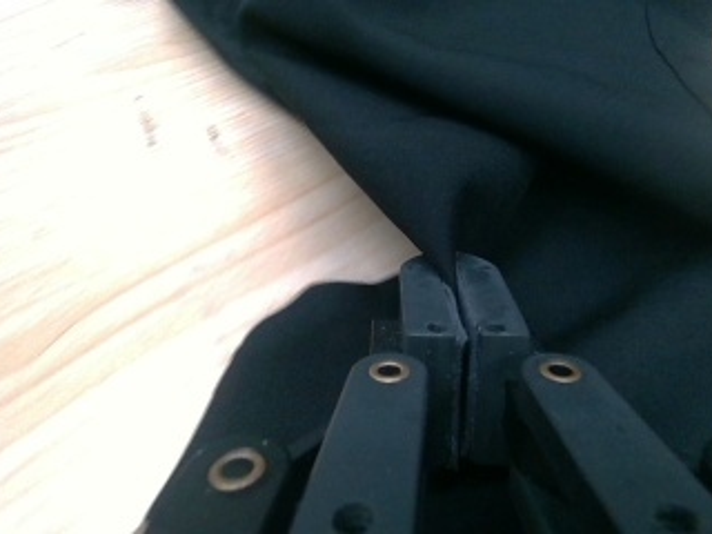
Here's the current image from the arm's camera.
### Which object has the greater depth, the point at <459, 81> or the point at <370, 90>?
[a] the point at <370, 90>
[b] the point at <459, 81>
a

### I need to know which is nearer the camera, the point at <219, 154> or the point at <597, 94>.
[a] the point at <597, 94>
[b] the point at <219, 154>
a

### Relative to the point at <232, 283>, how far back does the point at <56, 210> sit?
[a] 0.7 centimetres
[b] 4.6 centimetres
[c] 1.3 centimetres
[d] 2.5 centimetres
d

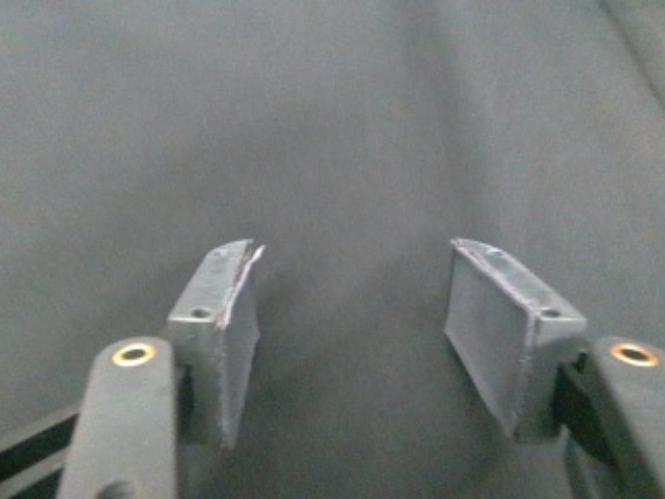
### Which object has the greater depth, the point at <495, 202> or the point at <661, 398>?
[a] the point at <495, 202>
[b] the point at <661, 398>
a

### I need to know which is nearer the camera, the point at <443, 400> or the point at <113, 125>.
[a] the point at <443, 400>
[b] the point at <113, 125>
a

